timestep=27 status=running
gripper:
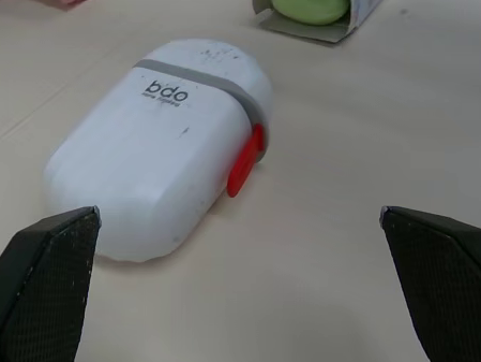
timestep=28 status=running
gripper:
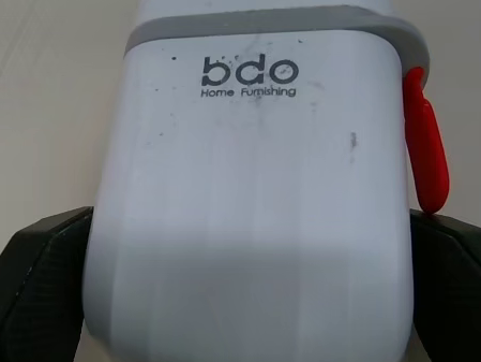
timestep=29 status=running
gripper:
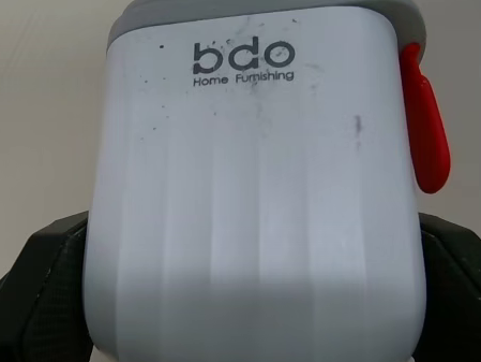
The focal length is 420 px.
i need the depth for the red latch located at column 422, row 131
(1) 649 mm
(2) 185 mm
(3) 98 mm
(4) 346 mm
3
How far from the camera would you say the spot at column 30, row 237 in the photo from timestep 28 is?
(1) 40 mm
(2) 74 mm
2
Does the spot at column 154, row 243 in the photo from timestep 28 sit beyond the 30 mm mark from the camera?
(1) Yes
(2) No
1
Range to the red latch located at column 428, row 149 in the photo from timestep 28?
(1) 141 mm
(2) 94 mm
2
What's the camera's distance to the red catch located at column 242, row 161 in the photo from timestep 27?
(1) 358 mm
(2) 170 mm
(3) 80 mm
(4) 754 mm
2
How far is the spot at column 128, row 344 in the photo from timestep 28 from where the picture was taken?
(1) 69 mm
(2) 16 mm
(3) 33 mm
1
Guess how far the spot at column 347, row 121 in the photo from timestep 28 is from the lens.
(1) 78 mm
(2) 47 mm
1
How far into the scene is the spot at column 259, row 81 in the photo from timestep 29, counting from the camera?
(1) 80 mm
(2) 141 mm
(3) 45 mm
1
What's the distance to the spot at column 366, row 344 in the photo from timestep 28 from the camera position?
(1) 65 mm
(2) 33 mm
1
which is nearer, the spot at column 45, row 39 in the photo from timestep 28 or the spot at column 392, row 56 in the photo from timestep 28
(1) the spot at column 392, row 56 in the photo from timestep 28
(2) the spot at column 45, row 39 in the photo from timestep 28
1
